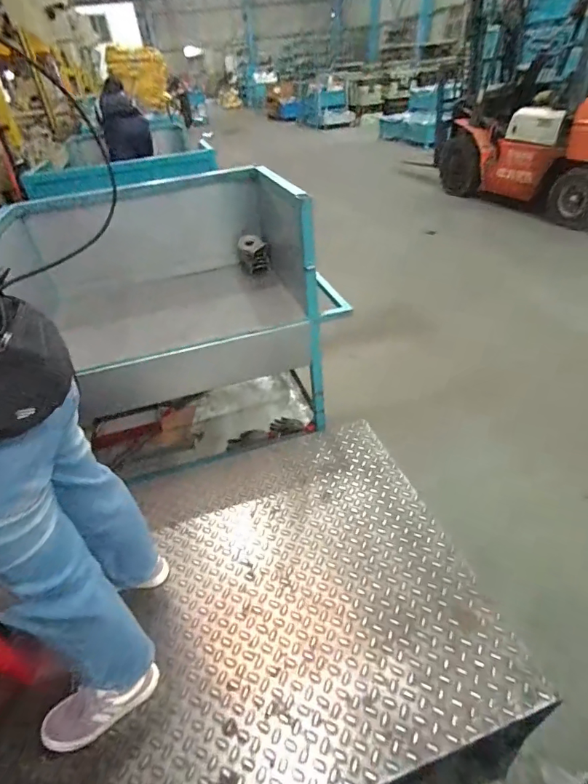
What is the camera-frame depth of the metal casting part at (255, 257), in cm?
185.4
